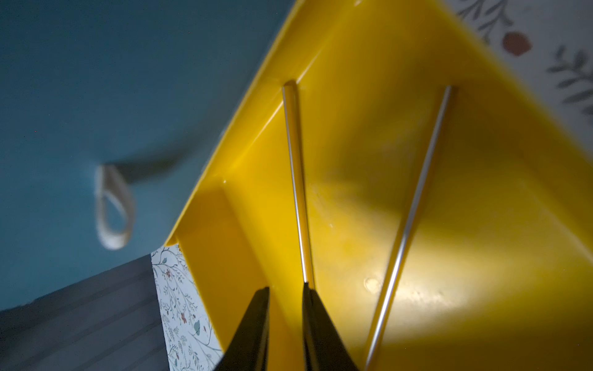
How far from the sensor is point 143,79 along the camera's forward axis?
0.05 meters

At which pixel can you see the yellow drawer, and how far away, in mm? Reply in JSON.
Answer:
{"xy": [481, 241], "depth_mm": 93}

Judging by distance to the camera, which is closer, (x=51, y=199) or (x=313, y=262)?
(x=51, y=199)

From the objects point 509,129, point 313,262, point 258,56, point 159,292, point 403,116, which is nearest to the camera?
point 258,56

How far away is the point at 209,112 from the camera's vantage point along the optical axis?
0.07 metres

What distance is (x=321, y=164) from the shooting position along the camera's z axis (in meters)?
0.14

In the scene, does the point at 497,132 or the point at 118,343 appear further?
the point at 118,343

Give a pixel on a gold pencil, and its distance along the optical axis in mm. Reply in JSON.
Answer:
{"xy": [296, 192], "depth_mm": 148}

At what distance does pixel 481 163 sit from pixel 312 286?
0.401ft

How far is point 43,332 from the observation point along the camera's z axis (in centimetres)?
35.3

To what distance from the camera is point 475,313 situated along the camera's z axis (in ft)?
0.32

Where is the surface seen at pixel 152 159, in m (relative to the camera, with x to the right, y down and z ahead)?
(-0.047, -0.007, 0.072)

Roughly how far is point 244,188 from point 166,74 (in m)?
0.14

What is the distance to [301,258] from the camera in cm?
15.7

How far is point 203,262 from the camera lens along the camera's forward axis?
15.9 cm

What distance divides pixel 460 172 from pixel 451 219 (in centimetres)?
2.1

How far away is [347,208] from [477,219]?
6.0 centimetres

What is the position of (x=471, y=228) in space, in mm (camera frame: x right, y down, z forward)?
(84, 20, 95)

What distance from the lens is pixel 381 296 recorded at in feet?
0.41
